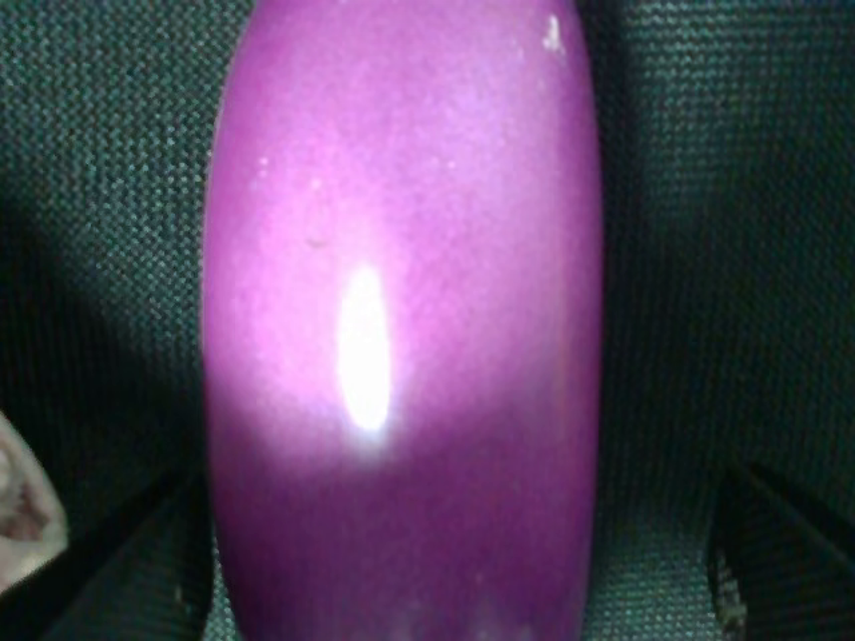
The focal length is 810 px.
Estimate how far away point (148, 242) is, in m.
0.12
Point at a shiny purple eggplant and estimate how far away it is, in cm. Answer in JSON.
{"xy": [402, 253], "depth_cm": 8.7}
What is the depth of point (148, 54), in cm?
11.8
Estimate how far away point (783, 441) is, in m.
0.14
